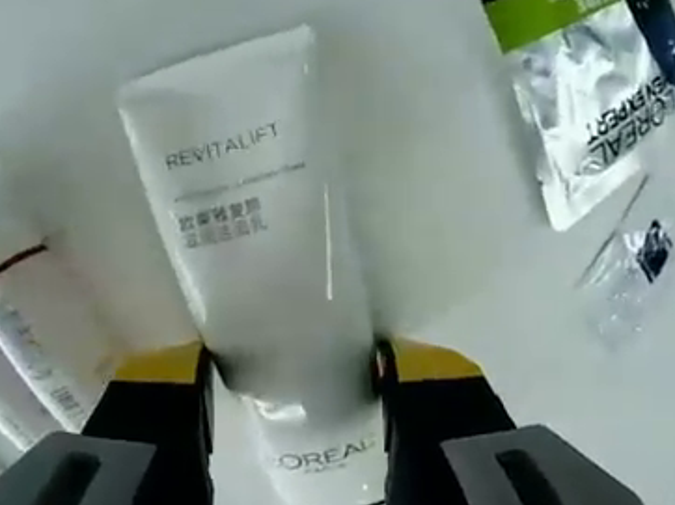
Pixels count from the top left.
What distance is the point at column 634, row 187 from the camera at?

12.6 centimeters

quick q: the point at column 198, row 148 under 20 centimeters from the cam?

Yes

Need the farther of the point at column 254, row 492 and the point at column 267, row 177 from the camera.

The point at column 254, row 492

